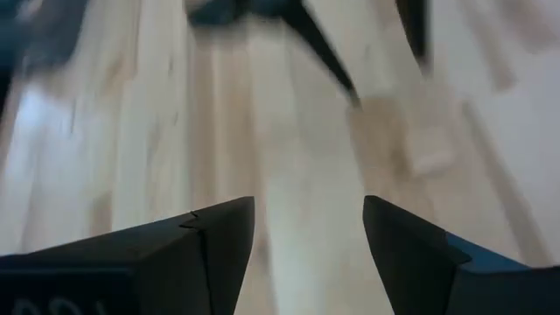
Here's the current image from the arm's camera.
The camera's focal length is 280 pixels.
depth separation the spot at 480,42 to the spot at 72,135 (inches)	4.7
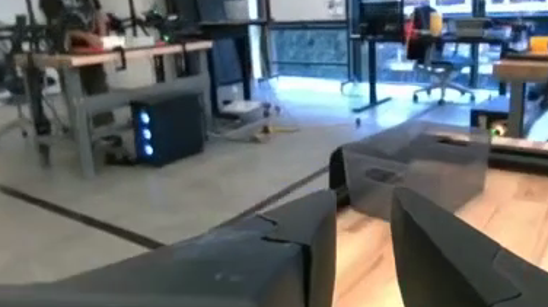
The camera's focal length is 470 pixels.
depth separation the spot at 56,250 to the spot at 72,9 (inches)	38.8
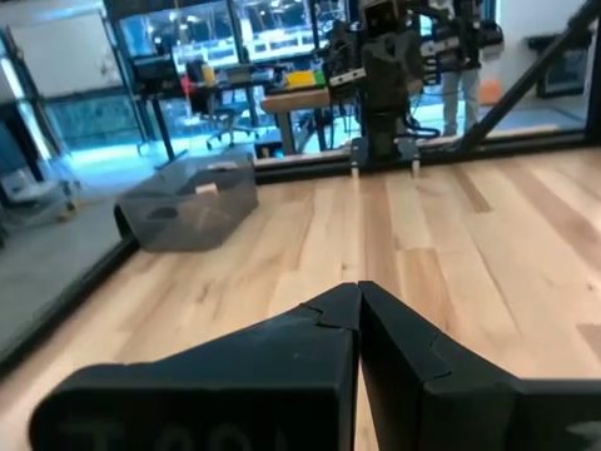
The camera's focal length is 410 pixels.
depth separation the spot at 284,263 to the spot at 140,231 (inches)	3.2
